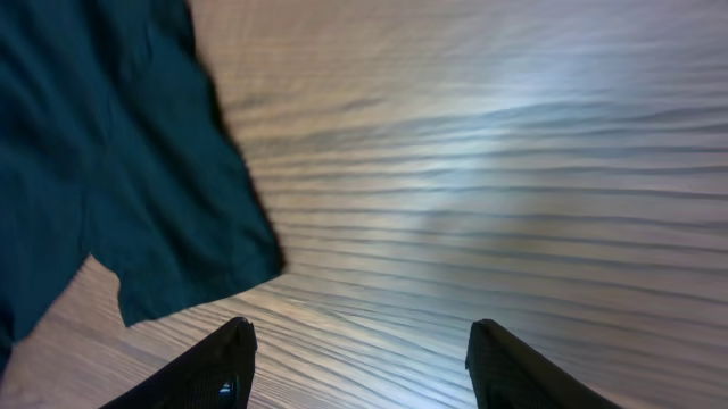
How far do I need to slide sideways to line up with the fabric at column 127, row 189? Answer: 0.17 meters to the left
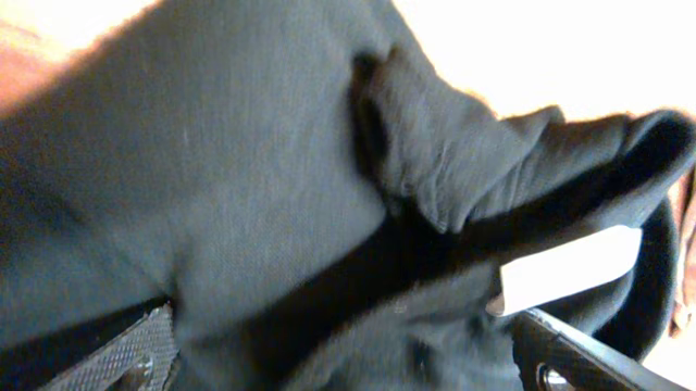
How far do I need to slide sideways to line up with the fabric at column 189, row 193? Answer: 0.05 meters to the left
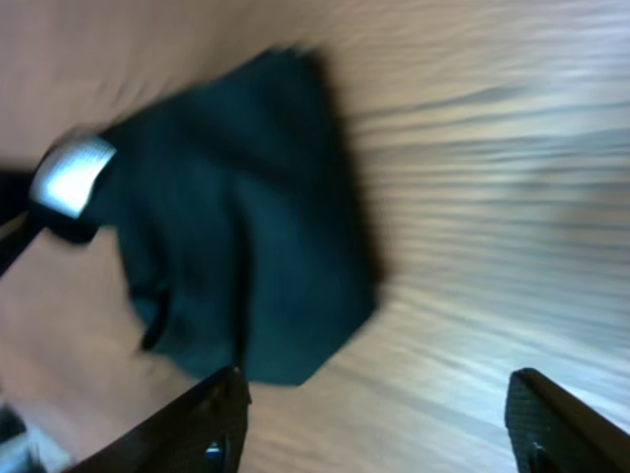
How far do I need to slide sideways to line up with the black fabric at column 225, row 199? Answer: 0.09 meters to the left
